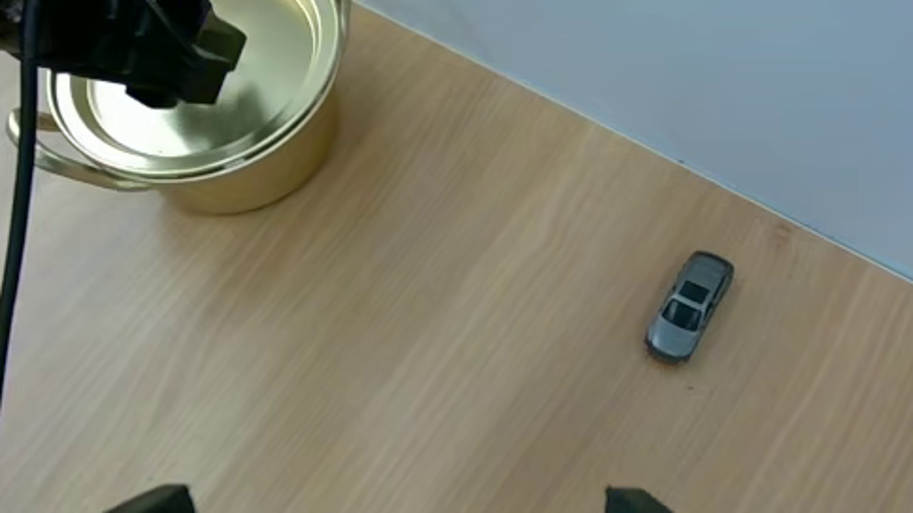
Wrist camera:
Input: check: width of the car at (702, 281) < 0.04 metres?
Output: yes
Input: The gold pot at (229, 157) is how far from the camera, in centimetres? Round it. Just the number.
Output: 39
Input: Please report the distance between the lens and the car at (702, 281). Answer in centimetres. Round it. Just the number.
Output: 39
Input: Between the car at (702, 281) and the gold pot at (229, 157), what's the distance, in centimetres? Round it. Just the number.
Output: 26
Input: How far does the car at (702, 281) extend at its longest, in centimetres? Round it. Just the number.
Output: 6
